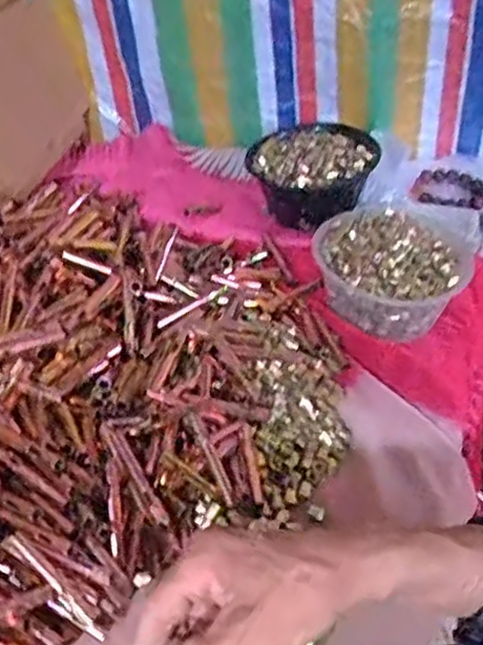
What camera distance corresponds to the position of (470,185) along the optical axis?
3.040 ft

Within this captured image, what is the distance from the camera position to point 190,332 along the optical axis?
701 mm

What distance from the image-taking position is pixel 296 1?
2.952 ft

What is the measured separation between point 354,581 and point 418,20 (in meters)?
0.732

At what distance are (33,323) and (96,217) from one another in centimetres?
14.0

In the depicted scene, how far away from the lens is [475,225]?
2.819 ft

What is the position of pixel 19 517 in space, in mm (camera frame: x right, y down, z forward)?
(-168, 147, 525)

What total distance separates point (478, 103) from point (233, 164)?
12.71 inches

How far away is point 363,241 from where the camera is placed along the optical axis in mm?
745

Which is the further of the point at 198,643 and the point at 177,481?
the point at 177,481

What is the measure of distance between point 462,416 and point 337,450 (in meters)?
0.136

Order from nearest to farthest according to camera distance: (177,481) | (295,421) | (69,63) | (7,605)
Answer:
(7,605) → (177,481) → (295,421) → (69,63)

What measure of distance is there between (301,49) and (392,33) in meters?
0.118

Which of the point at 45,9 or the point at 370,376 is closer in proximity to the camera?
the point at 370,376

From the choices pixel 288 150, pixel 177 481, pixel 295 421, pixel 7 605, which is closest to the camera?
pixel 7 605

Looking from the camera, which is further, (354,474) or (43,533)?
(354,474)

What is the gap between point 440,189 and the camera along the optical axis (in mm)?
947

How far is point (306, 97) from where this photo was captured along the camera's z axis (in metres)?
0.995

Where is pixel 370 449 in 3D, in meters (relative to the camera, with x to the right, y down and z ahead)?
(0.114, 0.113, 0.622)

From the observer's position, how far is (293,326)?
0.757 metres

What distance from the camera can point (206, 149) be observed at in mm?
1048

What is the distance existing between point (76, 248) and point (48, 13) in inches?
17.06

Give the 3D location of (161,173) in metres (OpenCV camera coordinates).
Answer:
(-0.115, -0.211, 1.027)
